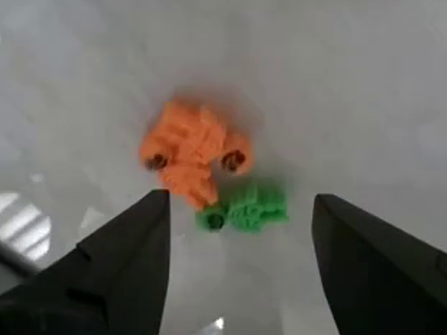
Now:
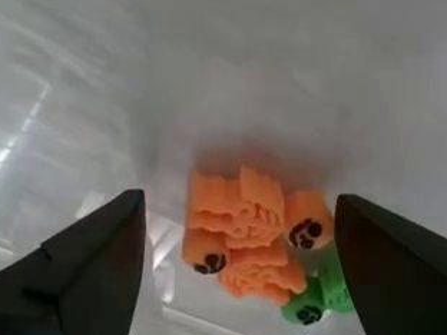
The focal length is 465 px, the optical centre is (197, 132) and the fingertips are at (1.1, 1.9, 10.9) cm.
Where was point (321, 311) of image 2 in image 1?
[224, 220]
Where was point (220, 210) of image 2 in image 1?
[181, 128]
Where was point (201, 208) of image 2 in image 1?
[169, 123]
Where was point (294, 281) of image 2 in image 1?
[210, 192]
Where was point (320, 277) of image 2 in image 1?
[230, 195]
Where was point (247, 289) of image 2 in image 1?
[176, 190]
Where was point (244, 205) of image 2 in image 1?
[198, 130]
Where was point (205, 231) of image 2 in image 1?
[165, 140]
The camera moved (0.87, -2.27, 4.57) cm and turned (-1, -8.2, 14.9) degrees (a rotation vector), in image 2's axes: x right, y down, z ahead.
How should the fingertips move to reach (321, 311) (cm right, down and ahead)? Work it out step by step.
Match in image 1: (224, 220)
Lens distortion: small
With the camera's turn undone = (224, 220) rotated by (1, 8.2, -14.9) degrees = (312, 195)
Shift in y = 195 - 311 = -116 px
Pixels from centre = 195 - 132 = 63 px
Depth = (focal length × move down - pixels from centre × move ahead) / shift = (465 × (-2.27) - 63 × 4.57) / (-116) = (-1055.55 - 287.91) / (-116) = -1343.46 / (-116) = 11.6 cm
Right of the camera = (x - centre x) × depth / focal length = (321 - 197) × 11.6 / 465 = 3.1 cm
Down from the camera = (y - centre y) × depth / focal length = (311 - 132) × 11.6 / 465 = 4.5 cm
Offset = (right, down, depth) - fingertips = (3.1, 4.5, 11.6) - (1.1, 1.9, 10.9) = (2.0, 2.6, 0.7) cm
Would the fingertips close on that exact spot? no
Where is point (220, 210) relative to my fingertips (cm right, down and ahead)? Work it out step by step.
Match in image 1: (181, 128)
Lens distortion: small
With the camera's turn undone = (181, 128) rotated by (1, 8.2, -14.9) degrees = (245, 116)
Shift in y = 116 - 210 = -94 px
Pixels from centre = 116 - 132 = -16 px
Depth = (focal length × move down - pixels from centre × move ahead) / shift = (465 × (-2.27) - (-16) × 4.57) / (-94) = (-1055.55 - (-73.12)) / (-94) = -982.43 / (-94) = 10.5 cm
Right of the camera = (x - centre x) × depth / focal length = (220 - 197) × 10.5 / 465 = 0.5 cm
Down from the camera = (y - centre y) × depth / focal length = (210 - 132) × 10.5 / 465 = 1.8 cm
Offset = (right, down, depth) - fingertips = (0.5, 1.8, 10.5) - (1.1, 1.9, 10.9) = (-0.6, -0.1, -0.4) cm
Would the fingertips close on that exact spot? yes
